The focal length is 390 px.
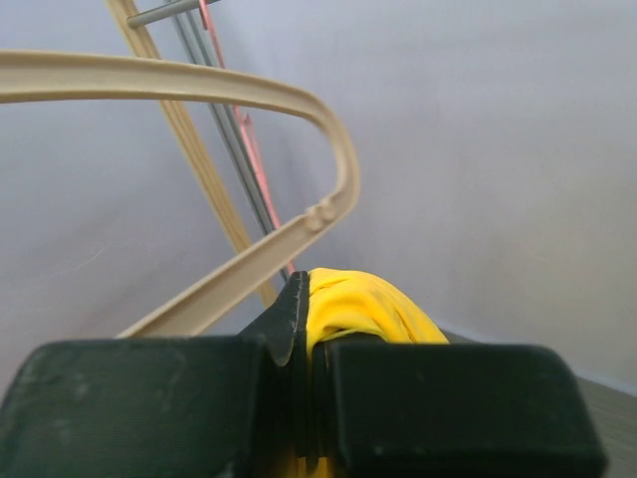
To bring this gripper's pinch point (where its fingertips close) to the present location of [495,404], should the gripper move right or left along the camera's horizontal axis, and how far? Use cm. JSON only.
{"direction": "right", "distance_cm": 1.7}

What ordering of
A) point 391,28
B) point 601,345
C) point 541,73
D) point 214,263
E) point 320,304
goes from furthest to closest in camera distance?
point 214,263
point 601,345
point 391,28
point 541,73
point 320,304

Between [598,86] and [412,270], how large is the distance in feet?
1.197

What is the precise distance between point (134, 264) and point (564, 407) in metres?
0.679

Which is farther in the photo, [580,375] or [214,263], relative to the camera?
[214,263]

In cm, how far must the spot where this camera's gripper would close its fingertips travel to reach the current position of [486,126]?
36.1

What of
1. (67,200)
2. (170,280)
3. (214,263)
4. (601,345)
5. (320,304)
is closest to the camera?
(320,304)

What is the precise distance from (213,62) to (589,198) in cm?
56.7

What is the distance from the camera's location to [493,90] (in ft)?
1.306

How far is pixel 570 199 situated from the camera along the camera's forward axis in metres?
0.414

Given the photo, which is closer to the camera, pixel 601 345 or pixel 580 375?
pixel 601 345

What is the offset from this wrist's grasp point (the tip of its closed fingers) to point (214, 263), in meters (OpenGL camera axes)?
(-0.198, -0.029, -0.591)

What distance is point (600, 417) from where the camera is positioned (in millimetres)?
495

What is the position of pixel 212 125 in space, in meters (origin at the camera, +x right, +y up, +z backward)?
(-0.189, 0.198, -0.683)

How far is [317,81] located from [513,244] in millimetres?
337

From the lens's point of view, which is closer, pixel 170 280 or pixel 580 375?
pixel 580 375

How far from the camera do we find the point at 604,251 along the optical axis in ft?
1.391

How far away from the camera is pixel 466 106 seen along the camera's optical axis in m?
0.425

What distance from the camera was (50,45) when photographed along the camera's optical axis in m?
0.491

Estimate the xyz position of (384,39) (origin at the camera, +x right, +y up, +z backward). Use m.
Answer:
(0.073, 0.226, -0.439)

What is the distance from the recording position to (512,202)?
0.459m

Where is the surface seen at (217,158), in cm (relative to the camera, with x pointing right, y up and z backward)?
(-18.6, 14.4, -70.5)

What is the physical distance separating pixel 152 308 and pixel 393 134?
487 millimetres

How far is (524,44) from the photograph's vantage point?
0.358 metres

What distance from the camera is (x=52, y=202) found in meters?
0.529

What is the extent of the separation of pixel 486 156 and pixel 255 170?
431 millimetres

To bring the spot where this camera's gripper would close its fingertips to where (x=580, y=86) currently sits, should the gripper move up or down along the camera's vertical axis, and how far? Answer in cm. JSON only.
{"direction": "up", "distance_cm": 15.6}
